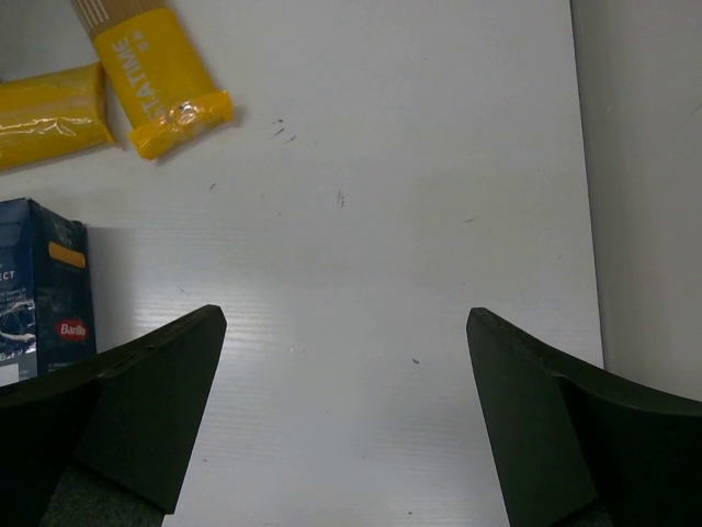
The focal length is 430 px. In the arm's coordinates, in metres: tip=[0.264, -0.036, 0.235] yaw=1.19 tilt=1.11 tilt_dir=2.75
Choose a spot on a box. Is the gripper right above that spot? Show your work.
Box: at (47, 334)
Spot straight below the gripper: (349, 346)
Error right in the image ≈ -0.212 m
Error up in the image ≈ 0.004 m
Image right, in the arm's axes = (cos(yaw), sin(yaw)) = (cos(1.19), sin(1.19)) = (0.372, 0.928)
Image up, in the arm's axes = (-sin(yaw), cos(yaw)) = (-0.928, 0.372)
Move = error right × image right + error up × image up = -0.212 × (0.372, 0.928) + 0.004 × (-0.928, 0.372) = (-0.083, -0.195) m
Goal = tip + move = (0.264, -0.036) + (-0.083, -0.195) = (0.181, -0.231) m
Distance to move = √((-0.083)² + (-0.195)²) = 0.212 m
Lined up (within 0.02 m)? 0.212 ≥ 0.02, so no
